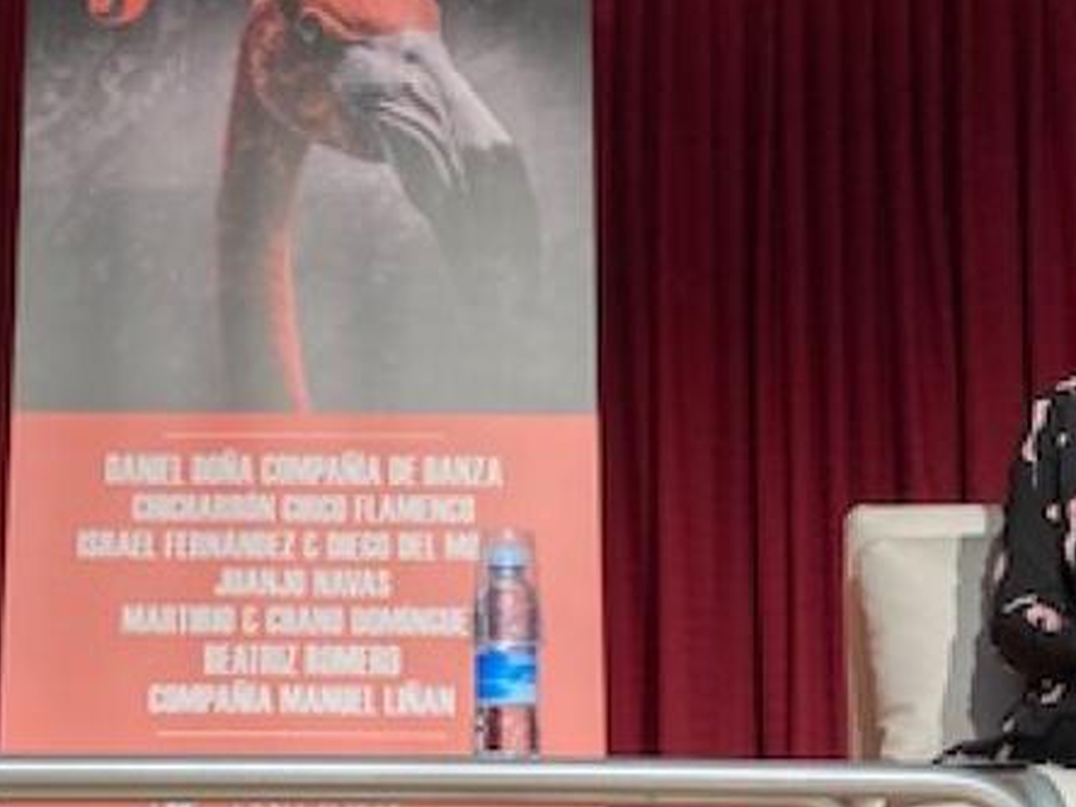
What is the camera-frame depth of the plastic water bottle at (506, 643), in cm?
258.0
